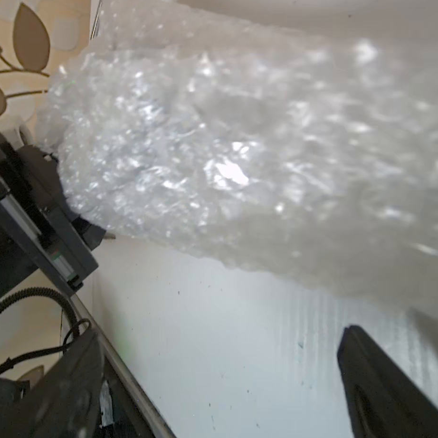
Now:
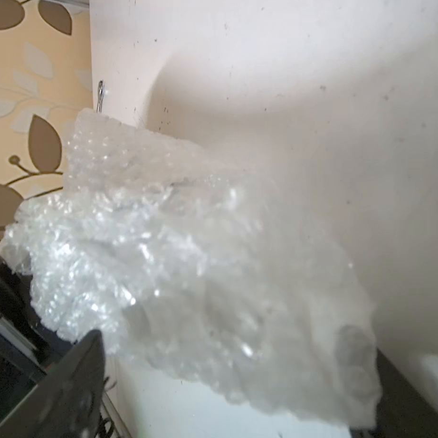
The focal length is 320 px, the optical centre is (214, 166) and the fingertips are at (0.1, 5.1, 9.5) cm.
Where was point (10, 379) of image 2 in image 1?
[13, 260]
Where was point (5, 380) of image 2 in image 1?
[7, 260]
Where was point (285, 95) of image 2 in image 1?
[383, 0]
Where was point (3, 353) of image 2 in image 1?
[8, 231]
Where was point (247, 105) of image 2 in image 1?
[323, 10]
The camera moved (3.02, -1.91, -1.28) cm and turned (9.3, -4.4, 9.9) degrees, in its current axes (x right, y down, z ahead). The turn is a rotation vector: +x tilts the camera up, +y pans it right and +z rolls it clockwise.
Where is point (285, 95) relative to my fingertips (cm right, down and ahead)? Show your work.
In image 1: (383, 0)
Lens distortion: small
Without the rotation = (383, 0) rotated by (-9.3, 4.4, -9.9) degrees = (375, 29)
Parallax in x = 375 - 285 = 90 px
Pixels from centre = 375 - 214 = 161 px
Depth = (focal length * move right - pixels from centre * move ahead) / parallax = (320 * 3.02 - 161 * (-1.28)) / 90 = (966.4 - (-206.08)) / 90 = 1172.48 / 90 = 13.0 cm
Right of the camera: about 2.9 cm
Down from the camera: about -2.7 cm
From the fingertips = (right, down, depth) - fingertips = (2.9, -2.7, 13.0) - (0.1, 5.1, 9.5) = (2.8, -7.8, 3.5) cm
Between the fingers? no
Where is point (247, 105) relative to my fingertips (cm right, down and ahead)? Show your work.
In image 1: (323, 10)
Lens distortion: small
Without the rotation = (323, 10) rotated by (-9.3, 4.4, -9.9) degrees = (319, 50)
Parallax in x = 319 - 247 = 72 px
Pixels from centre = 319 - 214 = 105 px
Depth = (focal length * move right - pixels from centre * move ahead) / parallax = (320 * 3.02 - 105 * (-1.28)) / 72 = (966.4 - (-134.4)) / 72 = 1100.8 / 72 = 15.3 cm
Right of the camera: about 1.6 cm
Down from the camera: about -2.7 cm
From the fingertips = (right, down, depth) - fingertips = (1.6, -2.7, 15.3) - (0.1, 5.1, 9.5) = (1.5, -7.8, 5.8) cm
Between the fingers? no
